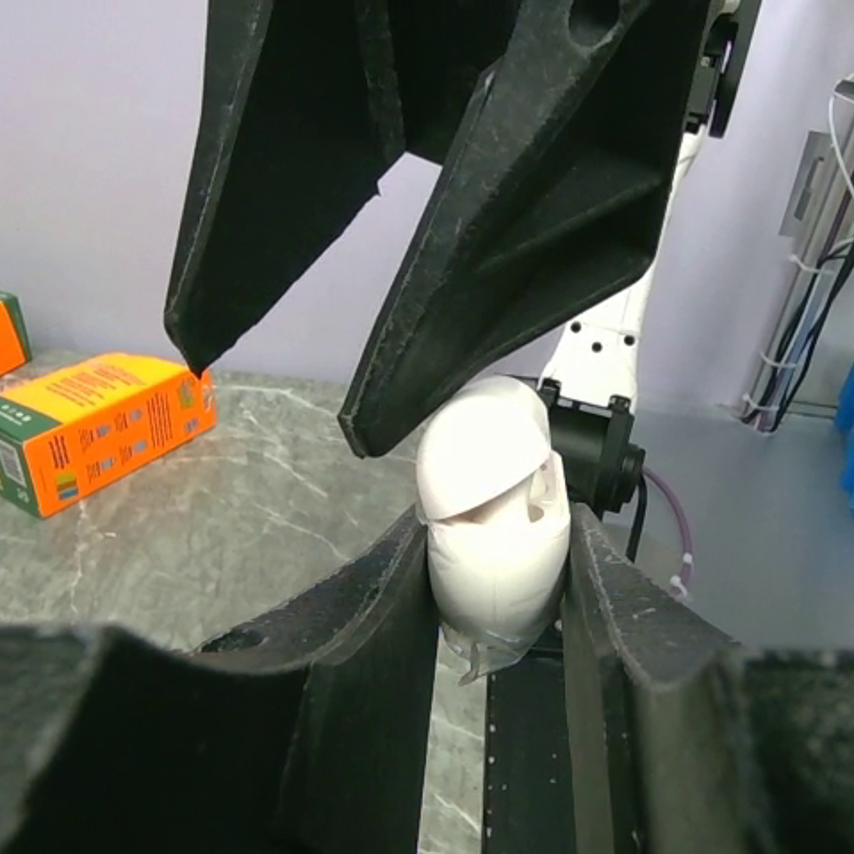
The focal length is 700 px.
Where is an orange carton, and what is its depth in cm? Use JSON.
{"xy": [75, 428], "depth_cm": 50.2}
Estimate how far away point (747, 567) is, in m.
0.579
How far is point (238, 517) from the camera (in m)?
0.541
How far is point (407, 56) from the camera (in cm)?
15.2
